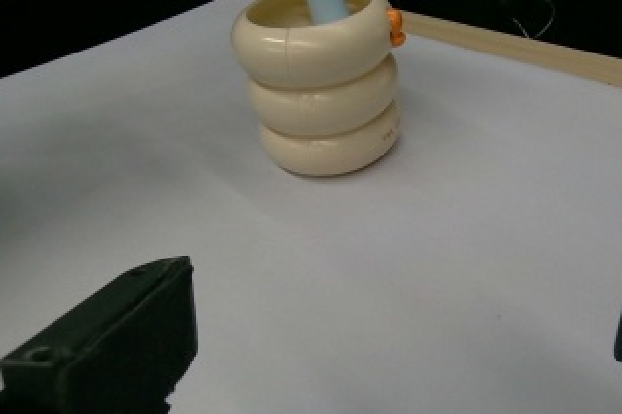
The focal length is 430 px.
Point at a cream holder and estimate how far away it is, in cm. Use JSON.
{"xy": [319, 68], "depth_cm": 24.0}
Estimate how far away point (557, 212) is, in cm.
25.1
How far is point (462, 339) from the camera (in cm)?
20.2
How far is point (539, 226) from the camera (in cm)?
24.6
